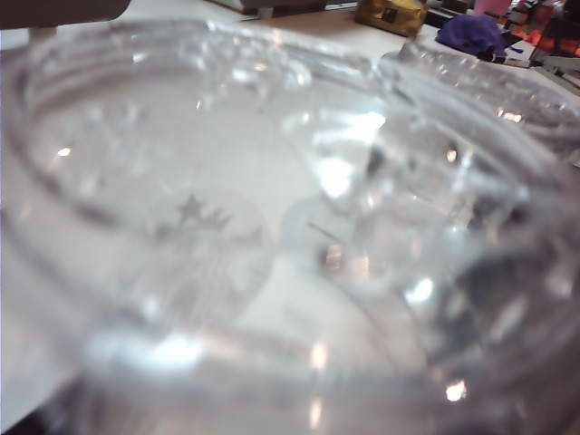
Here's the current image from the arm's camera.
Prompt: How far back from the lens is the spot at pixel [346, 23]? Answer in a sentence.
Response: As far as I can tell, the spot at pixel [346, 23] is 81 cm from the camera.

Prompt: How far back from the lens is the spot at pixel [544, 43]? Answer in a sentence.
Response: As far as I can tell, the spot at pixel [544, 43] is 97 cm from the camera.

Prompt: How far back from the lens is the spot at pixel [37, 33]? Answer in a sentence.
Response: As far as I can tell, the spot at pixel [37, 33] is 38 cm from the camera.

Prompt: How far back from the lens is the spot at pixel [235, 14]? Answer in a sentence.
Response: As far as I can tell, the spot at pixel [235, 14] is 67 cm from the camera.

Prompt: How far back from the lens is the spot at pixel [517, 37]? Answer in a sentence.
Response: As far as I can tell, the spot at pixel [517, 37] is 121 cm from the camera.

